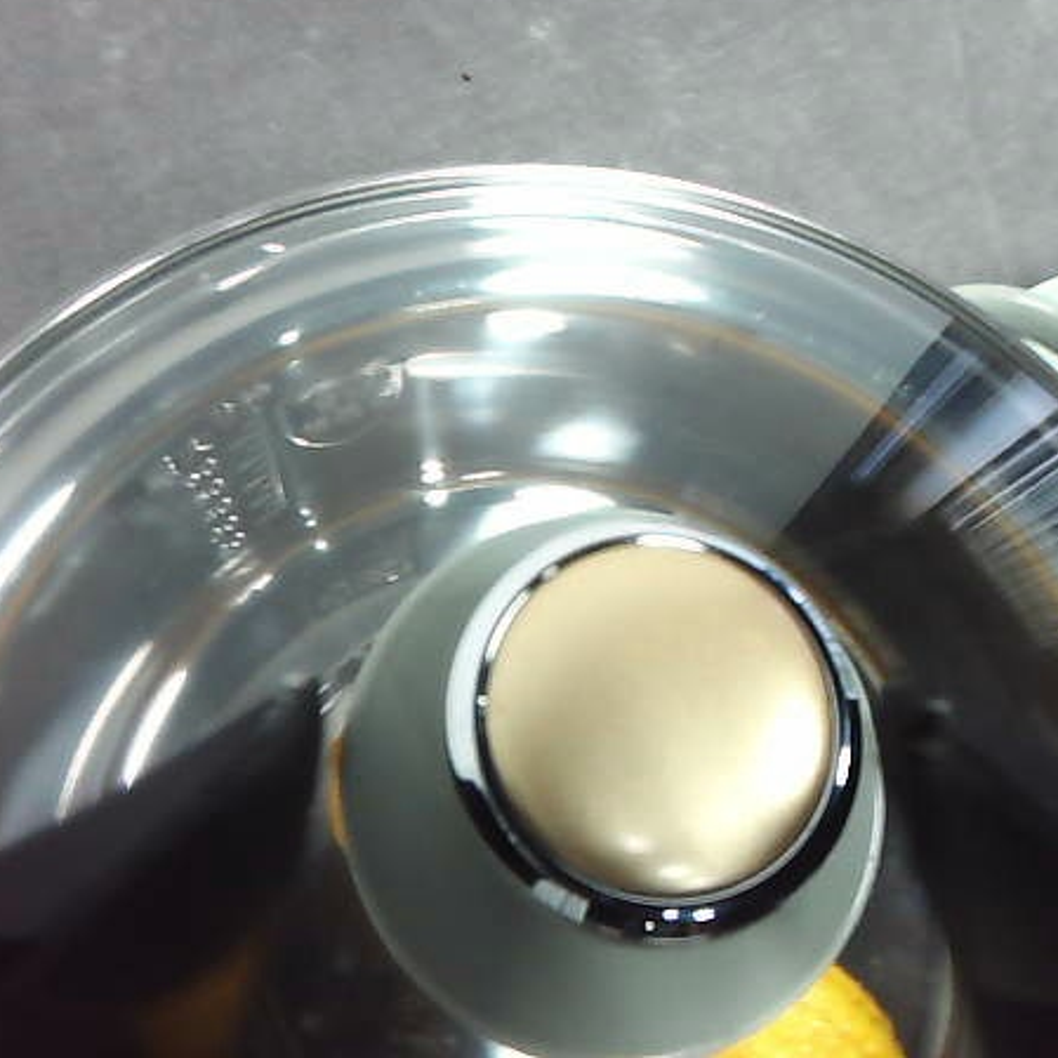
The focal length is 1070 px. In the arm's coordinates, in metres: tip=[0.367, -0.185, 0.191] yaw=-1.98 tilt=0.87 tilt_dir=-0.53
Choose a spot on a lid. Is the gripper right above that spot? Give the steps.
Lid: at (175, 514)
Going straight down, the gripper lands at: (603, 710)
Offset right in the image: about -0.075 m
Offset up in the image: about 0.058 m
Image right, in the arm's axes = (cos(yaw), sin(yaw)) = (cos(-1.98), sin(-1.98)) = (-0.398, -0.917)
Image up, in the arm's axes = (-sin(yaw), cos(yaw)) = (0.917, -0.398)
Move = offset right * image right + offset up * image up = -0.075 * (-0.398, -0.917) + 0.058 * (0.917, -0.398) = (0.083, 0.046) m
New position = tip + move = (0.367, -0.185) + (0.083, 0.046) = (0.450, -0.139) m
Distance to move = sqrt(0.083^2 + 0.046^2) = 0.095 m
Lined up (within 0.02 m)? 0.095 >= 0.02, so no
